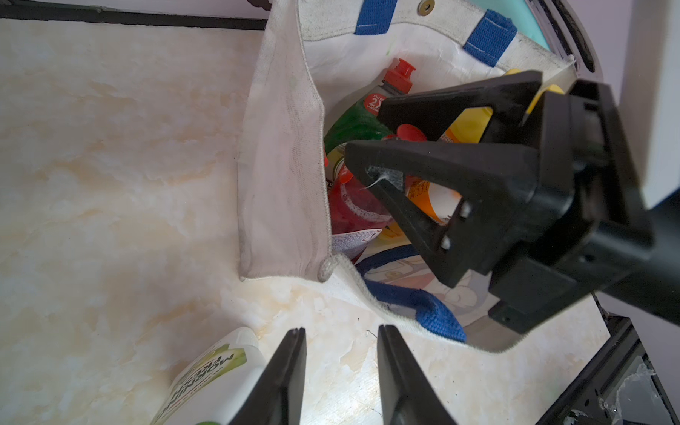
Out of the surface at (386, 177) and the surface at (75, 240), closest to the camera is the surface at (386, 177).
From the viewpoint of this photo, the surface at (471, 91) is 13.4 cm away.
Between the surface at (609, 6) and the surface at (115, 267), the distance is 91.8 cm.
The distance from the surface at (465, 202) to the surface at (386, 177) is 4.3 cm.
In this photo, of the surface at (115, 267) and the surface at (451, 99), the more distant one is the surface at (115, 267).
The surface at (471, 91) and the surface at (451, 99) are 1.0 cm apart.
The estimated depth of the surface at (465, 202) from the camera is 10.2 cm.
